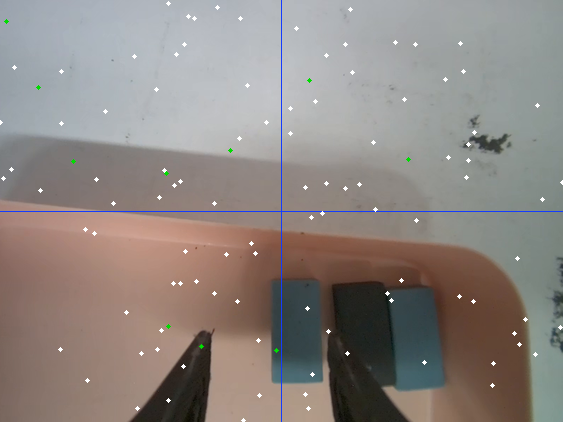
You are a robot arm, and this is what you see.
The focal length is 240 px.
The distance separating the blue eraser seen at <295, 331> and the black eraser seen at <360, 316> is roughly 3.3 centimeters.
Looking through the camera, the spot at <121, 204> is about 12.8 centimeters away.
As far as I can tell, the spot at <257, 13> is 14.9 centimeters from the camera.
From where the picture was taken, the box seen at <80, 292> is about 12.1 centimeters away.
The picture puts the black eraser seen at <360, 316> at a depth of 11.9 centimeters.
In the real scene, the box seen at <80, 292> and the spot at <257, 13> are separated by 18.5 centimeters, point to point.
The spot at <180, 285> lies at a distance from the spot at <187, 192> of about 4.8 centimeters.
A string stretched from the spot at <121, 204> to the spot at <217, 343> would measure 8.9 centimeters.
